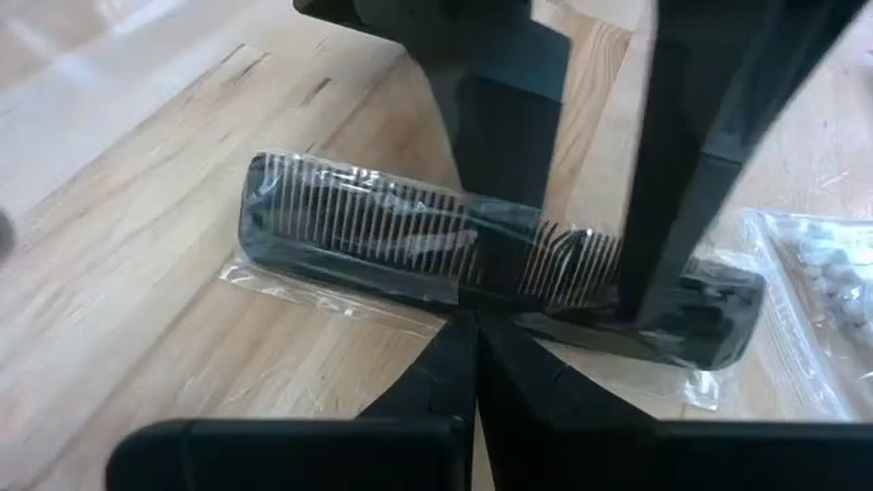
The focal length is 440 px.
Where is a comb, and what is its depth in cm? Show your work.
Pixel: (374, 232)
Endpoints: (243, 203), (736, 319)
Span in the image = sqrt((736 - 243)^2 + (319 - 203)^2) = 506 px
Real span ≈ 12.4 cm
Depth = focal length * real span / span in the image = 440 * 12.4 / 506 = 10.8 cm
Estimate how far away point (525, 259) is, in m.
0.108
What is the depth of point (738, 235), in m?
0.140
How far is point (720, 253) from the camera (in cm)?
13.5
